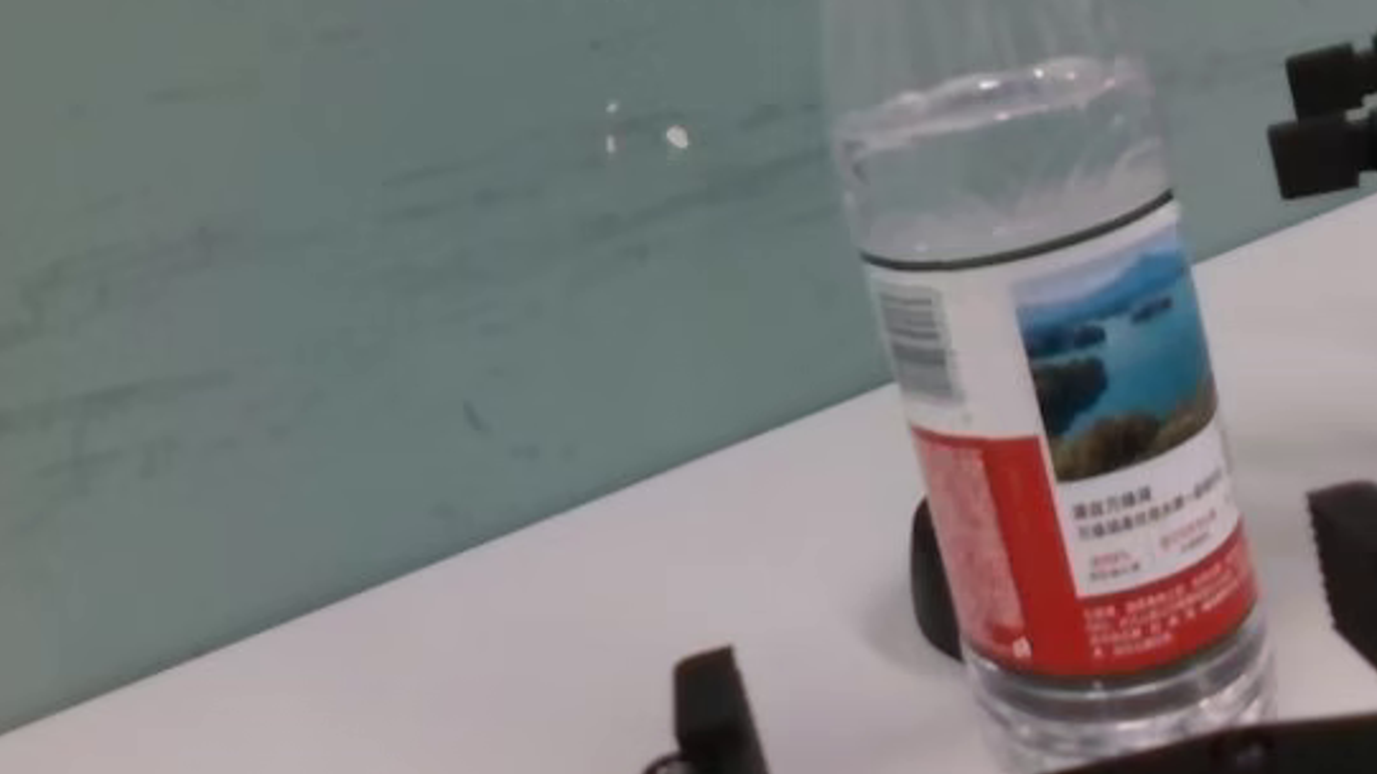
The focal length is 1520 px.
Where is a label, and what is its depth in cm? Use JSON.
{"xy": [1049, 365], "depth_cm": 28.7}
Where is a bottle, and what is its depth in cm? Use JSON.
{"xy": [999, 143], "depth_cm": 27.9}
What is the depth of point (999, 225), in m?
0.282
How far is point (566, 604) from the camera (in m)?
0.499
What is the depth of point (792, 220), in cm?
60.0
